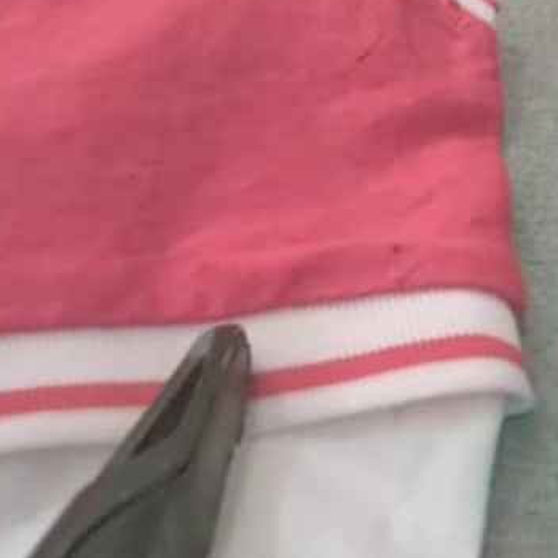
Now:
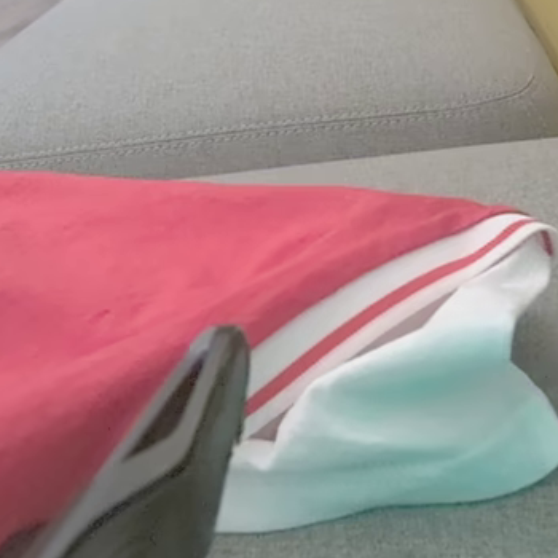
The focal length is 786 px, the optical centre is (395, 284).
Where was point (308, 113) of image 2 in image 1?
out of view
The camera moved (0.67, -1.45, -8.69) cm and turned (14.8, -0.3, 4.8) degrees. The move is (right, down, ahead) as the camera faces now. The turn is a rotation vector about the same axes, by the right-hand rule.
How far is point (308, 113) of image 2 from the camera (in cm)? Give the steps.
In image 1: out of view, so can't triangulate
Estimated depth ≈ 56.5 cm
